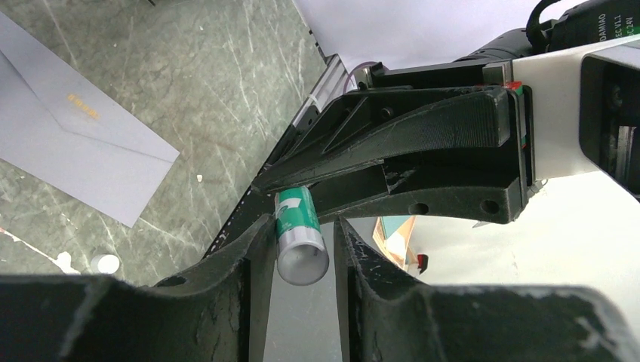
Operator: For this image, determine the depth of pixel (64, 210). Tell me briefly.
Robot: Approximately 0.32 metres.
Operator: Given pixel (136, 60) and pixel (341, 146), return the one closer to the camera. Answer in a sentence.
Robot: Pixel (341, 146) is closest.
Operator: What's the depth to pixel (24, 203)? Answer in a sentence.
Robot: The depth is 0.29 metres.
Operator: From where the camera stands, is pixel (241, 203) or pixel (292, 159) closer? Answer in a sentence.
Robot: Pixel (292, 159) is closer to the camera.
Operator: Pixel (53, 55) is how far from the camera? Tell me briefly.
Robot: Roughly 0.32 metres from the viewpoint.
